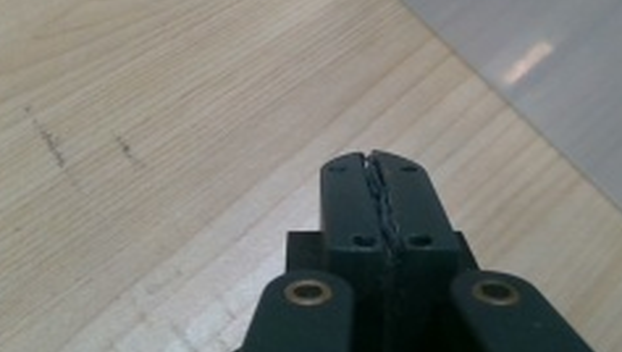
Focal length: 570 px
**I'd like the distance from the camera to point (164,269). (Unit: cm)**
The depth is 18.8 centimetres.

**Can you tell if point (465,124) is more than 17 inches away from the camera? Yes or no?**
no

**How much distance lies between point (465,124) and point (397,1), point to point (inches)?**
About 2.3 inches apart.

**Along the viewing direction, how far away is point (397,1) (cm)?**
Approximately 22.7 centimetres.

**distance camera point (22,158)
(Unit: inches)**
About 8.0 inches.

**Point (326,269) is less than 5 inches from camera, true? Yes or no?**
yes

